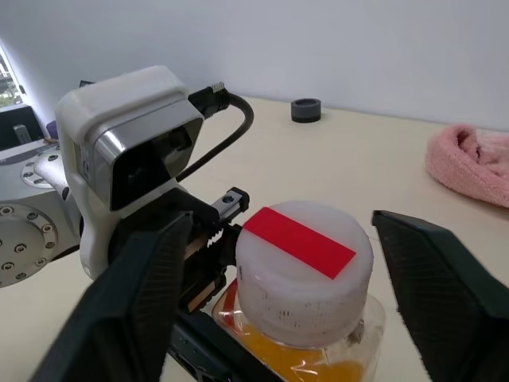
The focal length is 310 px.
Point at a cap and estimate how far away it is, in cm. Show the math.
Position in the image: (302, 258)
Edge pixels: (304, 201), (304, 347)
Size in the image = 347 - 201 = 146 px
Actual size ≈ 5.1 cm
Depth = focal length × actual size / size in the image = 310 × 5.1 / 146 = 10.8 cm
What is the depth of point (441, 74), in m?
0.549
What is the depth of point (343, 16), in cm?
61.6
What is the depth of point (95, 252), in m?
0.151
